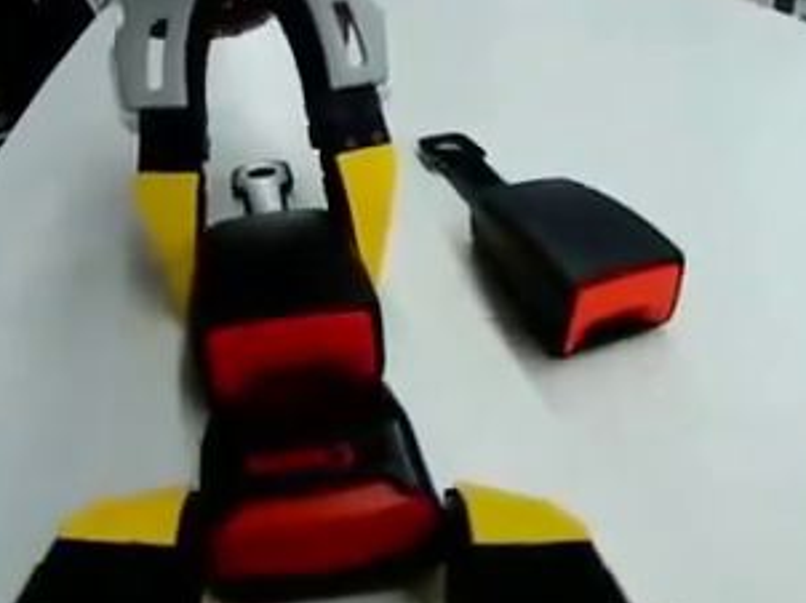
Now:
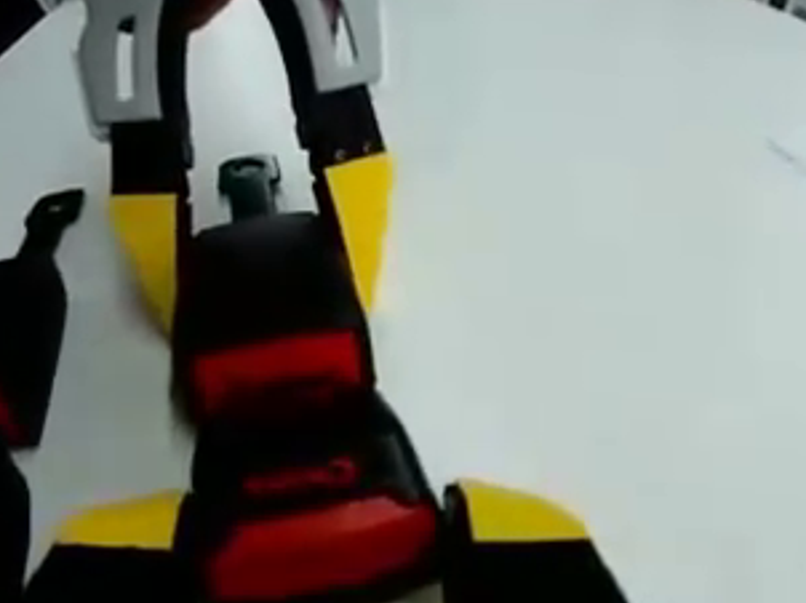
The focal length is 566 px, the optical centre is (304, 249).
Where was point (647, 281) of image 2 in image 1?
[787, 236]
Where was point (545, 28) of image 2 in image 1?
[621, 35]
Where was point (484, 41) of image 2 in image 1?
[577, 45]
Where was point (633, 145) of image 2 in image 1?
[737, 136]
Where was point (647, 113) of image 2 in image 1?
[735, 110]
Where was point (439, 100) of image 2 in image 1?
[572, 94]
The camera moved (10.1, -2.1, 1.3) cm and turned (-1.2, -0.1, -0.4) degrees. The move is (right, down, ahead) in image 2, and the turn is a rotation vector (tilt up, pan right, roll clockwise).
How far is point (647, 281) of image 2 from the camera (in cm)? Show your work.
Same point in image 1: (787, 236)
Lens distortion: too large to triangulate
Depth by eye ≈ 17.9 cm
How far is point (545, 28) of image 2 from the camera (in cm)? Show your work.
Same point in image 1: (621, 35)
Lens distortion: too large to triangulate
Depth by eye ≈ 46.3 cm
